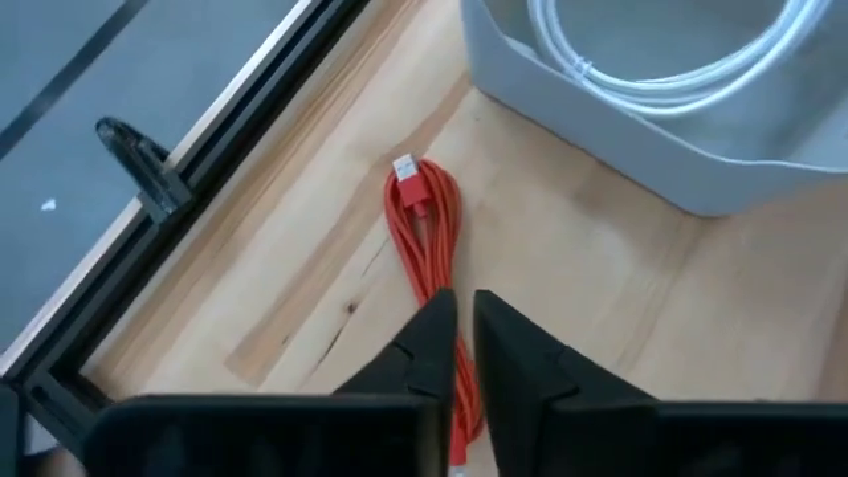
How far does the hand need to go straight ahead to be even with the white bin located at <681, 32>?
20.6 cm
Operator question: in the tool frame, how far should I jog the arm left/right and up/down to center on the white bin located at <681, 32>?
15.2 cm to the right / 8.9 cm up
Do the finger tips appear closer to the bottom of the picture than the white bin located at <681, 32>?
yes
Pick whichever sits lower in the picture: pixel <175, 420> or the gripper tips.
pixel <175, 420>
